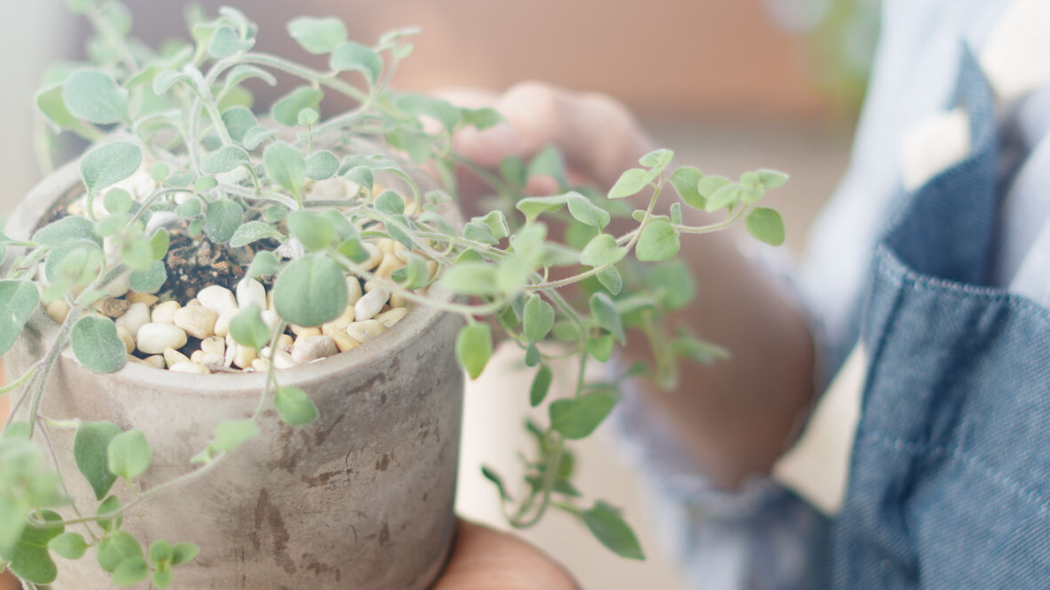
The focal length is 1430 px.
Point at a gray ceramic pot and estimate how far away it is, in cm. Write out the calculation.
Pixel: (275, 487)
Edges: (54, 444), (451, 520)
Apparent span = √((451 − 54)² + (520 − 444)²) = 404 px
Physical span ≈ 11.4 cm
Depth = focal length × physical span ÷ apparent span = 1430 × 11.4 ÷ 404 = 40.4 cm
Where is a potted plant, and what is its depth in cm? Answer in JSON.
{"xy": [256, 359], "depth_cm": 38.5}
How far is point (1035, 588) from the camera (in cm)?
49.9
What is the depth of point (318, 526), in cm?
40.6
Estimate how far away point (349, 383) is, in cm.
37.8
